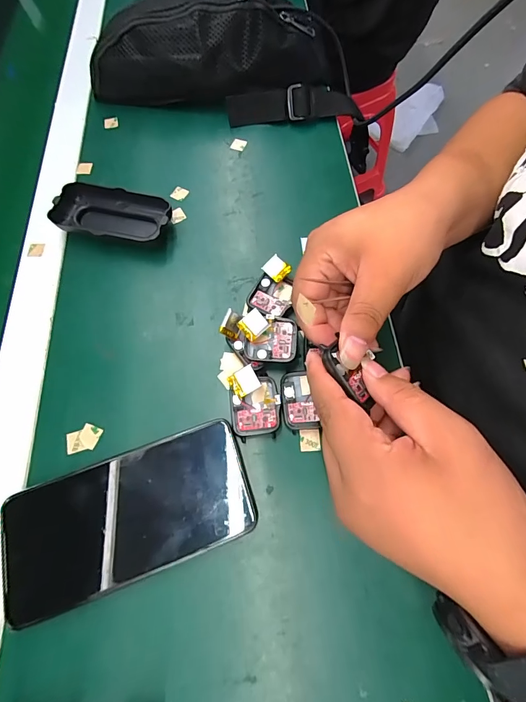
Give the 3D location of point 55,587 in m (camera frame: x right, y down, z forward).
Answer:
(-0.131, 0.144, 0.269)

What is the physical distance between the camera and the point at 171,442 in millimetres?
294

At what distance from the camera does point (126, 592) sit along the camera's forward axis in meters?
0.273

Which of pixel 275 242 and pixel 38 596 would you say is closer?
pixel 38 596

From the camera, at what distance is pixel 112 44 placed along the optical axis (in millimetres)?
357

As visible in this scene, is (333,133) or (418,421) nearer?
(418,421)

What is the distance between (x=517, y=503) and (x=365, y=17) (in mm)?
841

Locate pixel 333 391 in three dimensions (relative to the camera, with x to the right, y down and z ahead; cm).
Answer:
(4.0, 2.0, 21.4)

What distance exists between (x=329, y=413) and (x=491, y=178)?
8.62 inches

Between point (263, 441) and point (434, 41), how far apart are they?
198.3cm

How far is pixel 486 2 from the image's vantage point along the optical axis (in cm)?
152.6

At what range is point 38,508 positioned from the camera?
0.281 metres

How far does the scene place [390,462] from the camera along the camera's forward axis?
183 millimetres

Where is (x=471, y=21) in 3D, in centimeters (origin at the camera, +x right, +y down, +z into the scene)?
(97.3, -153.7, 146.5)

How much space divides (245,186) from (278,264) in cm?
11.3

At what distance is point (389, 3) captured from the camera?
59.2 centimetres

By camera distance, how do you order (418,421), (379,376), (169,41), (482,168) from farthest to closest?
(169,41) > (482,168) > (379,376) > (418,421)

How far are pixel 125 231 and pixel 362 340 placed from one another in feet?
0.869

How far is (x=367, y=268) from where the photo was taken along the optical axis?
8.92 inches

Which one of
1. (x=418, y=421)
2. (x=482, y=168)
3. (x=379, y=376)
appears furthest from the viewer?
(x=482, y=168)

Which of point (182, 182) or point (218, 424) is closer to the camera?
point (218, 424)

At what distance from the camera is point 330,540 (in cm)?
28.5
